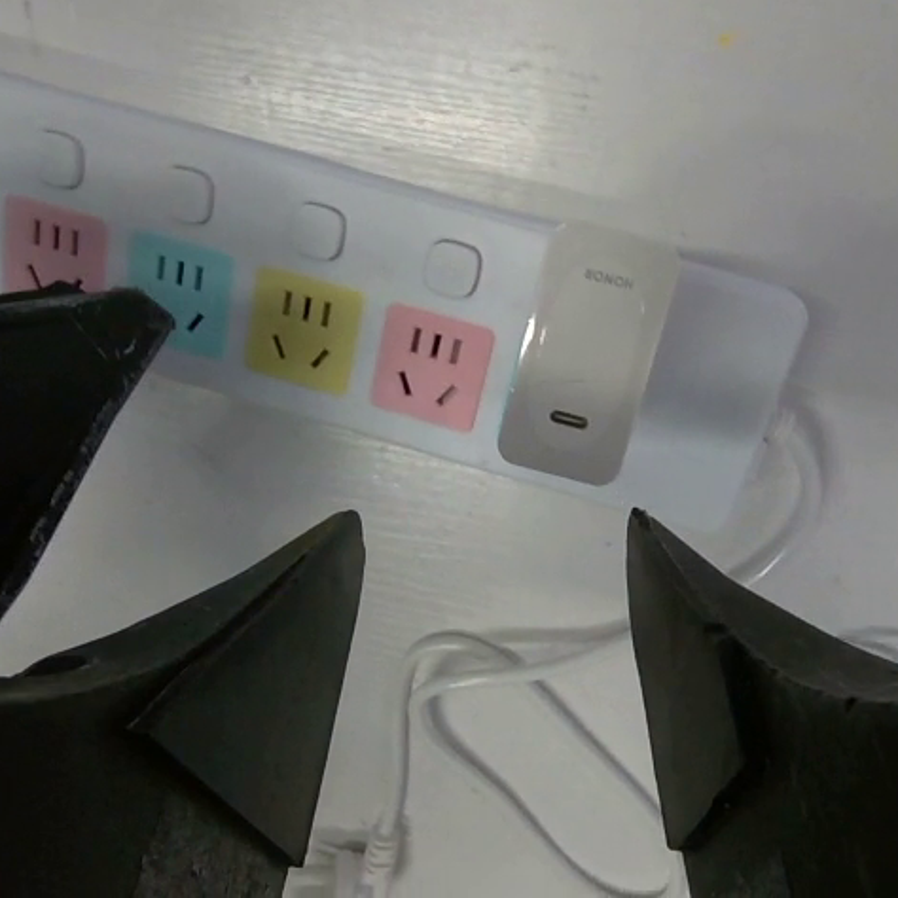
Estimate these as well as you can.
To place a cup beside the power strip at pixel (x=302, y=271) on the side away from the switch at pixel (x=609, y=281), should it go right or left of the power strip at pixel (x=302, y=271) in the image?
left
To crop away whatever lies beyond the power strip at pixel (x=302, y=271), on the side opposite the small USB-C port at pixel (x=567, y=419), which edge of the image would you trim, left or right?
left
Would taping a card over the left half of the image leave the switch at pixel (x=609, y=281) mostly uncovered?
yes
